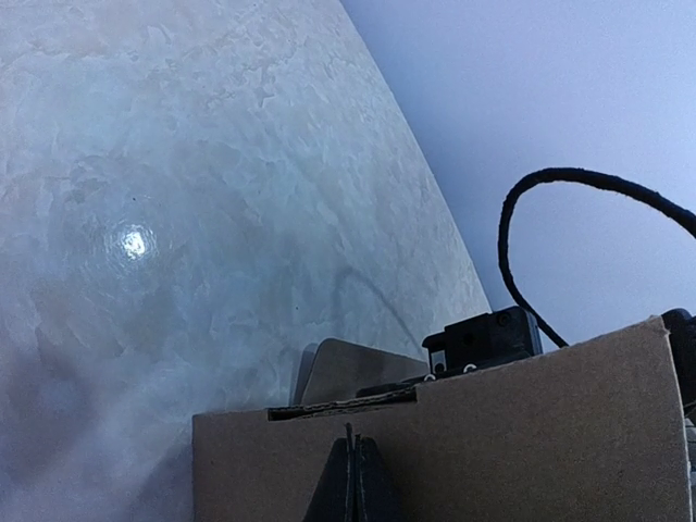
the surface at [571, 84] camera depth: 48.3 cm
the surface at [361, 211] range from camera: 34.7 cm
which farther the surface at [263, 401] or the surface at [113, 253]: the surface at [263, 401]
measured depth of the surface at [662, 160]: 45.9 cm
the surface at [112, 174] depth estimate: 16.0 cm
